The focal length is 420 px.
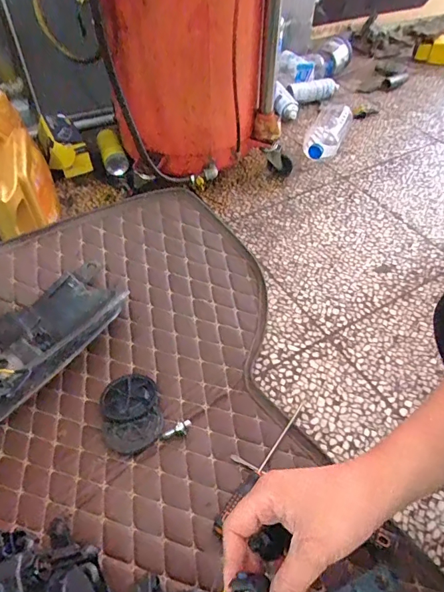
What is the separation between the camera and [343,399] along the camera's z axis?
2.440 ft

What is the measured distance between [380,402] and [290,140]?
888 mm

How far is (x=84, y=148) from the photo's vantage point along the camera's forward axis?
1.071 m

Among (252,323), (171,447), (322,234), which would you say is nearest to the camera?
(171,447)

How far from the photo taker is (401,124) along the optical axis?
4.788ft

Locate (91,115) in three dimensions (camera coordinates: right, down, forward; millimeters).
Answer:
(-377, -521, 1209)

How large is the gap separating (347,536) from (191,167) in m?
0.885

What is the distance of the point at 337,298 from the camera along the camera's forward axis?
893 millimetres

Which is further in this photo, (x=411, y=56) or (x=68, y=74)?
(x=411, y=56)

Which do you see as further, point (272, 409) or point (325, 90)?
point (325, 90)

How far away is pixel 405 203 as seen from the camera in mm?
1129

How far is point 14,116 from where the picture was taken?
33.36 inches

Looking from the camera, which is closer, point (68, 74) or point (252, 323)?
point (252, 323)

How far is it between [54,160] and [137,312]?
555 millimetres

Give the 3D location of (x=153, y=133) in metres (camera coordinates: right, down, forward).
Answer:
(-0.164, -0.386, 0.996)

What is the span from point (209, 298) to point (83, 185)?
536 millimetres

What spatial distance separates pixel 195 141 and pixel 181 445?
67.2cm

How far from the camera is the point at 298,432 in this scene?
694mm

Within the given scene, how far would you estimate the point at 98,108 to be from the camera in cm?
118.6

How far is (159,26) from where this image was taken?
798 mm

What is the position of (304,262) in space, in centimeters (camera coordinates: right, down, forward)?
(19.0, -7.7, 96.4)

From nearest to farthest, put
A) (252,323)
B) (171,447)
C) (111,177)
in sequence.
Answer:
(171,447) → (252,323) → (111,177)

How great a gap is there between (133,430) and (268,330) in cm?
31.9
